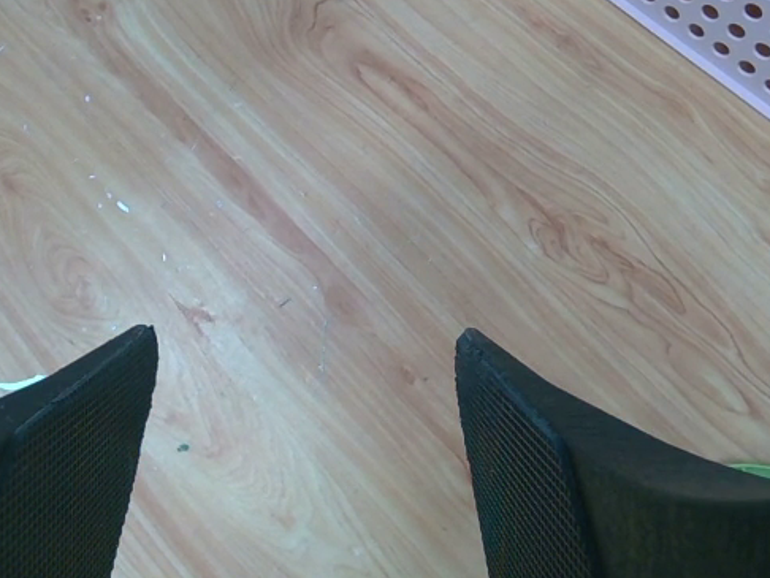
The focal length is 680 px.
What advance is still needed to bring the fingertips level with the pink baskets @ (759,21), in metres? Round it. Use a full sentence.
The fingertips would come level with the pink baskets @ (759,21) after a forward move of 0.19 m.
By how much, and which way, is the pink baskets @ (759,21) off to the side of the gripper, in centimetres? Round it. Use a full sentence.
Taken left-right from the claw, the pink baskets @ (759,21) is located 19 cm right.
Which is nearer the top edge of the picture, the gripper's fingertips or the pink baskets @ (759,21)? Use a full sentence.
The pink baskets @ (759,21) is closer to the top edge than the gripper's fingertips.
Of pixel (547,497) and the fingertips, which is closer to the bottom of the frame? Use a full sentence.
Pixel (547,497) is closer to the bottom edge than the fingertips.
